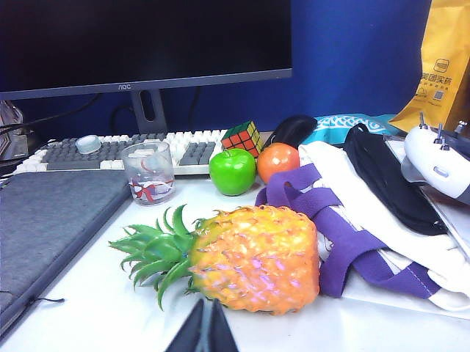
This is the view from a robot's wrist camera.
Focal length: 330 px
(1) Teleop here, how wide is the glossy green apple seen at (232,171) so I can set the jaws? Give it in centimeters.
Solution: 7.8 cm, roughly.
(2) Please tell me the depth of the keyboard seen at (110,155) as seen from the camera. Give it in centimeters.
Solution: 68.5 cm or so.
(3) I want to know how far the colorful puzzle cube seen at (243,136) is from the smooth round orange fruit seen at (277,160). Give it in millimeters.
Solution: Straight line: 117 mm.
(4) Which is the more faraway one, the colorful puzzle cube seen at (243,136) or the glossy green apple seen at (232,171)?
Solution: The more distant is the colorful puzzle cube.
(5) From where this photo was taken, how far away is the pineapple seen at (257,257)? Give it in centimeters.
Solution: Somewhere near 29.5 cm.
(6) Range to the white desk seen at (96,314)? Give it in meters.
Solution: The white desk seen at (96,314) sits about 0.352 m away.
